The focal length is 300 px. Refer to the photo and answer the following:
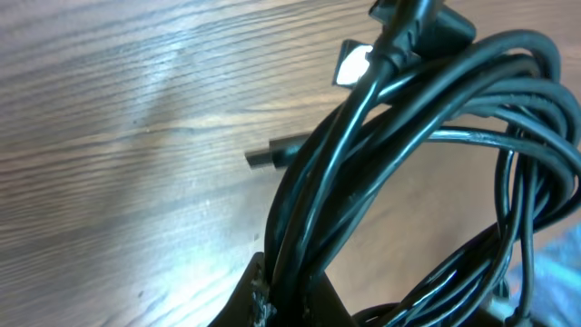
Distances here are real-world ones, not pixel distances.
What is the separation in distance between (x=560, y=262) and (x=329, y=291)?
3.657 ft

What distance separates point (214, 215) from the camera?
0.301 meters

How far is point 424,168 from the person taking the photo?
0.433m

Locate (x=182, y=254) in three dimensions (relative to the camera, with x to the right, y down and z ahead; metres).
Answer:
(-0.108, 0.091, 0.294)

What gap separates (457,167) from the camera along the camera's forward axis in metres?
0.468

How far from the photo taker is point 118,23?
0.234 metres

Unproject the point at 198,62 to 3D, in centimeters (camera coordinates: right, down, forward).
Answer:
(-8.4, -9.2, 26.6)

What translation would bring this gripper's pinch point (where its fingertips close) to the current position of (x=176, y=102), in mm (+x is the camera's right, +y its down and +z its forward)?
(-102, -89, 169)

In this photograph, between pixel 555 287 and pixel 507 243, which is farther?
pixel 555 287

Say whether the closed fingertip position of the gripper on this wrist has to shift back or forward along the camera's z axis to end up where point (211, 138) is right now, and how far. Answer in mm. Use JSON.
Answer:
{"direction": "forward", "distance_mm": 190}

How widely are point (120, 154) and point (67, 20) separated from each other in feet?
0.352

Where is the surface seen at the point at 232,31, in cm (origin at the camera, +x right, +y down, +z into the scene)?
(-5.5, -12.4, 27.5)

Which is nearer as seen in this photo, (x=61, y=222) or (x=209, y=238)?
(x=61, y=222)

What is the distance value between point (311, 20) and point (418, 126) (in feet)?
0.899

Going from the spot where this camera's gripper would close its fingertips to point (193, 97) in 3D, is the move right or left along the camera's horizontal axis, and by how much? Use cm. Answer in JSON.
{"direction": "left", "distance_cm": 8.9}

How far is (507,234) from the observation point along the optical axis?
0.121m

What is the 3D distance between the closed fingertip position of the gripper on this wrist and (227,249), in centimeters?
23.7

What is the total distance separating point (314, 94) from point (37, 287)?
30.8 cm

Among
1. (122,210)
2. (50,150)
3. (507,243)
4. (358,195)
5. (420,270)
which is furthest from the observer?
(420,270)

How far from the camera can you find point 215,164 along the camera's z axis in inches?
11.48

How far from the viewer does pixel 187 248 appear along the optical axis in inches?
11.59

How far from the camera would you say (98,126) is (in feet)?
0.791

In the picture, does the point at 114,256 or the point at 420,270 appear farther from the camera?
the point at 420,270

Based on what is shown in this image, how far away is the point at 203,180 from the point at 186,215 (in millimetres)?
39

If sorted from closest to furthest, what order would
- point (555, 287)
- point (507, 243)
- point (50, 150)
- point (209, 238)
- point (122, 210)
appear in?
point (507, 243), point (50, 150), point (122, 210), point (209, 238), point (555, 287)

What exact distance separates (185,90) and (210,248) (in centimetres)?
15.9

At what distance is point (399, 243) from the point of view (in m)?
0.440
